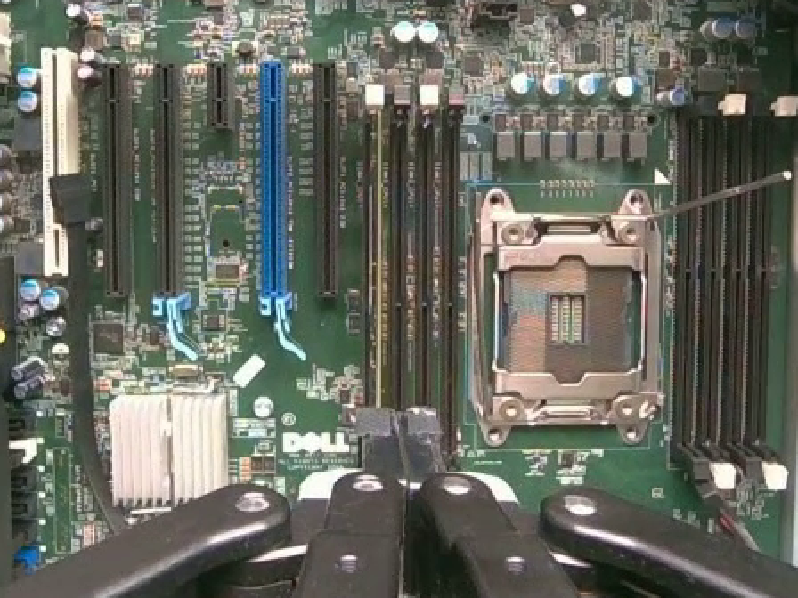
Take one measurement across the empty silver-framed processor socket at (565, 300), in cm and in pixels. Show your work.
True span ~ 8.6 cm
Edge pixels: (565, 214), (565, 426)
Span in pixels = 426 - 214 = 212 px
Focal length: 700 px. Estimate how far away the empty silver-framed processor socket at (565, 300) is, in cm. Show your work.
Depth = focal length * true span / span in pixels = 700 * 8.6 / 212 = 28.4 cm
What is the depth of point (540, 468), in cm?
28.9
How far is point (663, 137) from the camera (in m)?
0.285
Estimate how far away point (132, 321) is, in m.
0.285
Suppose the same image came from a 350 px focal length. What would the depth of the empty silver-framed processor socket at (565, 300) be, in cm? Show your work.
Depth = focal length * true span / span in pixels = 350 * 8.6 / 212 = 14.2 cm
